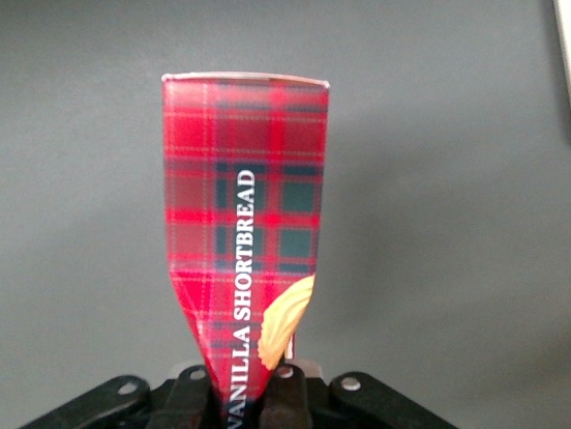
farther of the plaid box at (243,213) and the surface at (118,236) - the surface at (118,236)
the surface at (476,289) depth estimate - 0.449 m
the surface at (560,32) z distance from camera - 0.392 m
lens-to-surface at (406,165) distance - 0.415 m
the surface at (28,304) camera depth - 0.434 m
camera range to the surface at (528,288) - 0.451 m
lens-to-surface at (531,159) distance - 0.418 m
